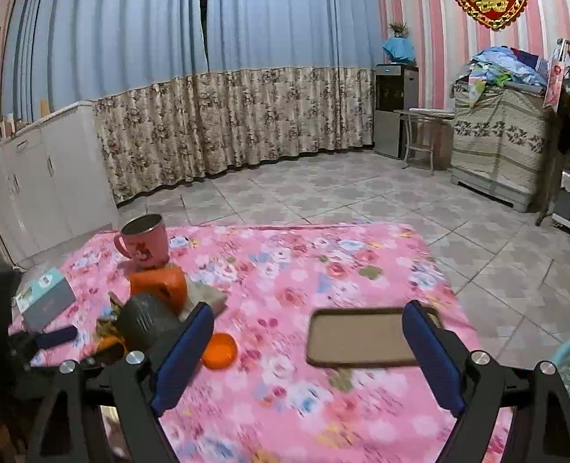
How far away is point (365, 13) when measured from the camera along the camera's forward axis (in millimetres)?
2129

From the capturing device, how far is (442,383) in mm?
67

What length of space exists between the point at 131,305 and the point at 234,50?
239.7 cm

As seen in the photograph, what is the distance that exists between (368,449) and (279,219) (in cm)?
143.5

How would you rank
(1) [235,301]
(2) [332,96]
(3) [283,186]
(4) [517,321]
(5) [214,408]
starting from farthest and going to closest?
(2) [332,96] > (3) [283,186] > (4) [517,321] > (1) [235,301] > (5) [214,408]

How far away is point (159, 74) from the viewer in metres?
1.751

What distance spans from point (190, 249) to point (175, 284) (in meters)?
0.167

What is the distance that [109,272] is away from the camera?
39.5cm

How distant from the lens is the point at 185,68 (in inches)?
71.37

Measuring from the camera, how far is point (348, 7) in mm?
2040

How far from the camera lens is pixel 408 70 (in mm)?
2125

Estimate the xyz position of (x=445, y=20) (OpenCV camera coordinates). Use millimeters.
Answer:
(1479, -2033, 1594)

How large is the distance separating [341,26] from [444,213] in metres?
2.177

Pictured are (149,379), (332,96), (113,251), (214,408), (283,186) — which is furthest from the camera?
(332,96)

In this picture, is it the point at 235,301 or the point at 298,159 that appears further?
the point at 298,159

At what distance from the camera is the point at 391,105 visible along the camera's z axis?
7.838 feet

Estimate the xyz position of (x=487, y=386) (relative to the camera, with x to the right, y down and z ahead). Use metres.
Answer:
(0.058, 0.047, 0.052)

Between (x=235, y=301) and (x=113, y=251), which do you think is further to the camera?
(x=113, y=251)

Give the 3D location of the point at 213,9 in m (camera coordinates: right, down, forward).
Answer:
(-0.664, -1.889, 1.647)

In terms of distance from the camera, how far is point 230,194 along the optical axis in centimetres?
196.7

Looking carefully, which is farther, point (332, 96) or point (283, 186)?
point (332, 96)

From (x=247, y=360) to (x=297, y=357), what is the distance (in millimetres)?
51

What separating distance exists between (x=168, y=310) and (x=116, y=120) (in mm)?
2201
